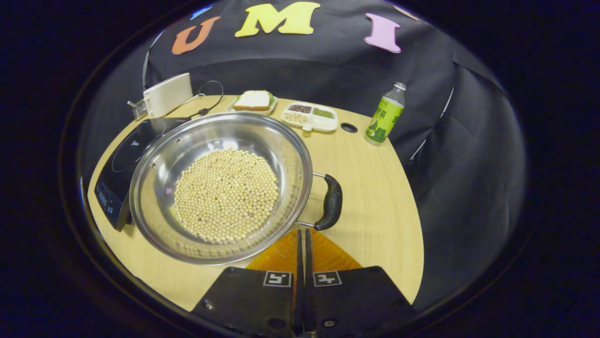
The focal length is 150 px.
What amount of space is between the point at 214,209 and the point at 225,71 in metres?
0.741

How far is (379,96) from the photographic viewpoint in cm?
56.0

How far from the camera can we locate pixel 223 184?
8.61 inches

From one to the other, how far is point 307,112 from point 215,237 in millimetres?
451

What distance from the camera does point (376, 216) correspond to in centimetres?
23.1

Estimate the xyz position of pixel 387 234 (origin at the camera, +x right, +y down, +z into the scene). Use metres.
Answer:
(0.149, 0.119, 0.207)

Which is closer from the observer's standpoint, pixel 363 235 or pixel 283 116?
pixel 363 235

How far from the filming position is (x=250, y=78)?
0.553m

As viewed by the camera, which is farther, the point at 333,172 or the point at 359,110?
the point at 359,110

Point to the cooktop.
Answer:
(123, 174)

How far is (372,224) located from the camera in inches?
8.67

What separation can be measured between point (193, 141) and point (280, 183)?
0.194 m

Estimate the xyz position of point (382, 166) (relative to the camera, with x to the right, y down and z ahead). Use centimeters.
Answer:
(19.9, -1.7, 32.9)

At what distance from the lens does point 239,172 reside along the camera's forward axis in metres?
0.238

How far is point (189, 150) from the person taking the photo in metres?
0.228

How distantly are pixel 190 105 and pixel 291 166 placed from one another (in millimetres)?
600

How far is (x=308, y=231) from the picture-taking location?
0.139m
